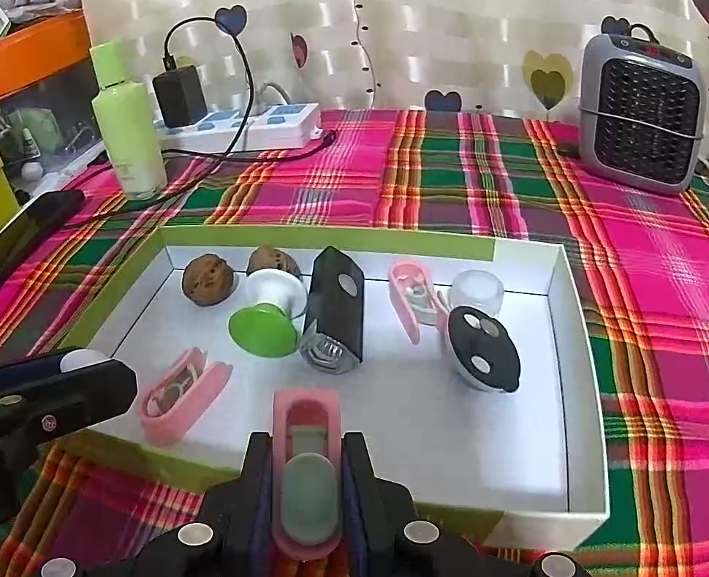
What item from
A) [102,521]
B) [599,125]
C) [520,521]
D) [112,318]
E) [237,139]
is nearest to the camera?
[520,521]

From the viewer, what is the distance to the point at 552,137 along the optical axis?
0.435 metres

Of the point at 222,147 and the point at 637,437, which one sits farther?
the point at 222,147

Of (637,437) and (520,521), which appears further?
(637,437)

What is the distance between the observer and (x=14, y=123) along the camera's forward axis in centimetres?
45.9

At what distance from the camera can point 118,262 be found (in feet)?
0.988

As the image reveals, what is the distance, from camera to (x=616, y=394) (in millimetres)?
188

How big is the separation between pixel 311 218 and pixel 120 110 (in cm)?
19.8

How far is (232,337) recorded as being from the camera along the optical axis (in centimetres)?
21.4

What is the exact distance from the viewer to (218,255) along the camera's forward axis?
0.268 meters

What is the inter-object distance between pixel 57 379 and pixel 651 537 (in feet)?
0.736

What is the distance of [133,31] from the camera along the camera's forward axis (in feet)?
1.677

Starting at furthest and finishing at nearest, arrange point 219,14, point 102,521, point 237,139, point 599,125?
point 219,14 > point 237,139 > point 599,125 > point 102,521

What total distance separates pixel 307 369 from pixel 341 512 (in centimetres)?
11.9

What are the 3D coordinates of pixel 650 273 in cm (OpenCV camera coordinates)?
(20.0, -1.5, 25.6)

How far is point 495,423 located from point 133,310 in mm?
207

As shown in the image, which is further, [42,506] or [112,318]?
[112,318]

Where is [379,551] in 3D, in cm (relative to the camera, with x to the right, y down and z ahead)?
(0.6, 4.6, 7.0)

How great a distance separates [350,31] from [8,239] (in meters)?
0.444

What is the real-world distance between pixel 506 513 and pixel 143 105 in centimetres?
39.9

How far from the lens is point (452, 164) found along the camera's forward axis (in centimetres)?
38.1

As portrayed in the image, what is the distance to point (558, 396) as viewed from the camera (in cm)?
19.0

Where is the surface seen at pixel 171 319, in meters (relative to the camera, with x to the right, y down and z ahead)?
(-0.106, 0.017, 0.247)
